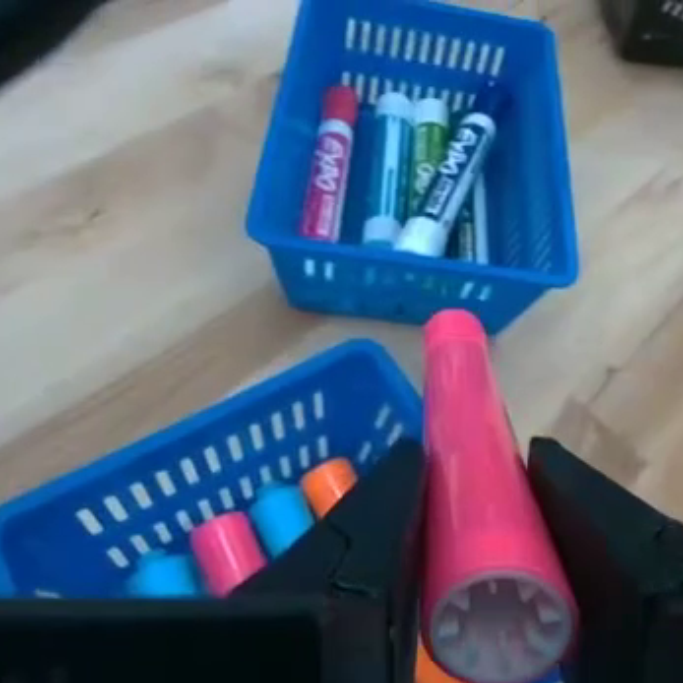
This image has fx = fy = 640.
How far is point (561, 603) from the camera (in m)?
0.074
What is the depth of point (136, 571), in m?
0.190
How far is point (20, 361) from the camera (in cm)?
22.8
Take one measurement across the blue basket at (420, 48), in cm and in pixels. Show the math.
True size ≈ 11.3 cm
Edge pixels: (267, 143), (570, 181)
Size in pixels = √((570 − 267)² + (181 − 143)²) = 305 px
